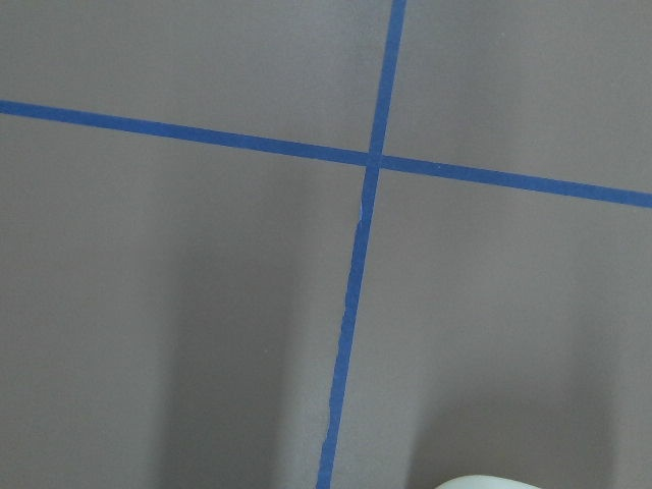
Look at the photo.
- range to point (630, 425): 33.4 centimetres
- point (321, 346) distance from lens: 34.2 centimetres
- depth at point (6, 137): 35.2 centimetres
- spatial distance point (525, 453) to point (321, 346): 16.4 centimetres
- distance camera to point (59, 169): 35.0 centimetres
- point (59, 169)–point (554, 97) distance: 36.7 centimetres
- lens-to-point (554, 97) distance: 33.8 centimetres
